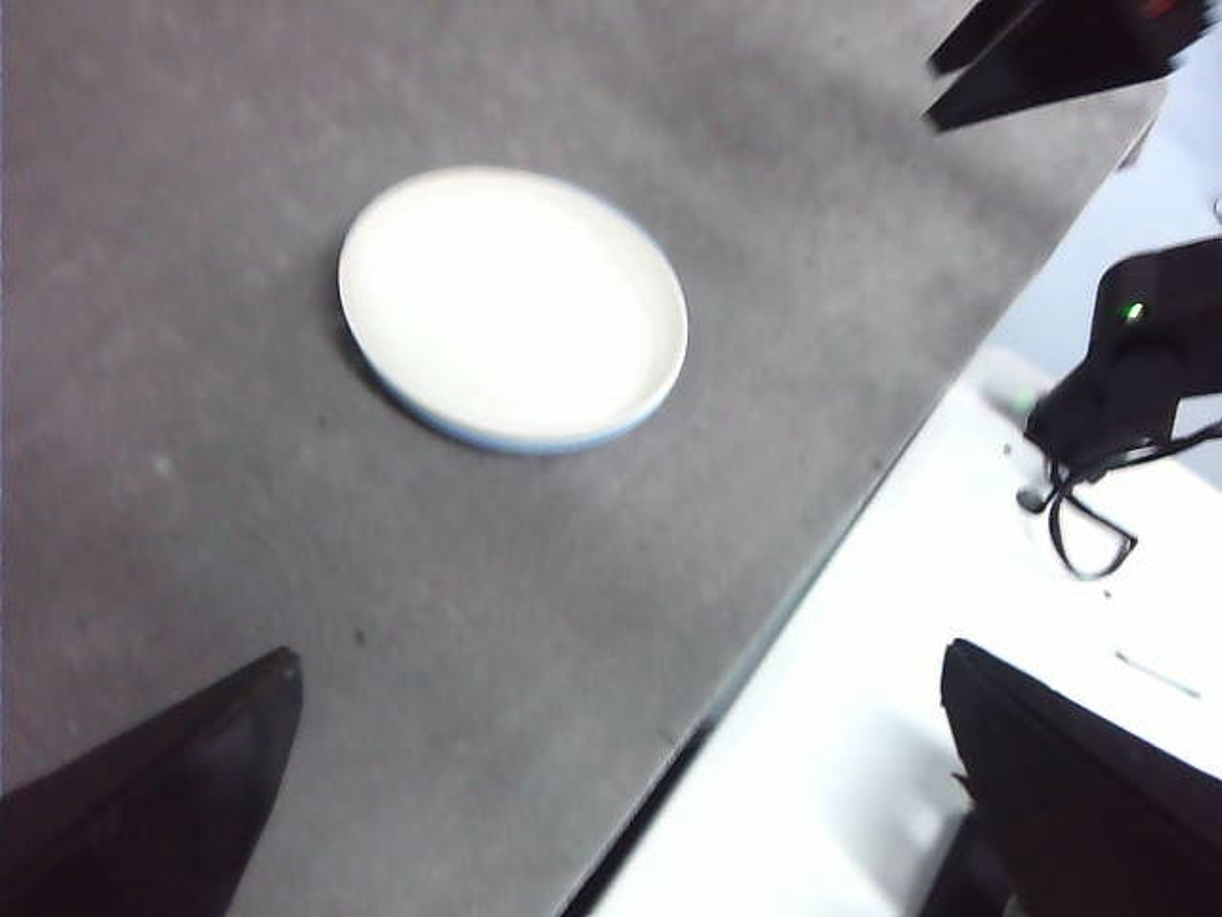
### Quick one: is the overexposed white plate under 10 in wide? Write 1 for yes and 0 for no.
1

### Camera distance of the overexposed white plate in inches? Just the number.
20.7

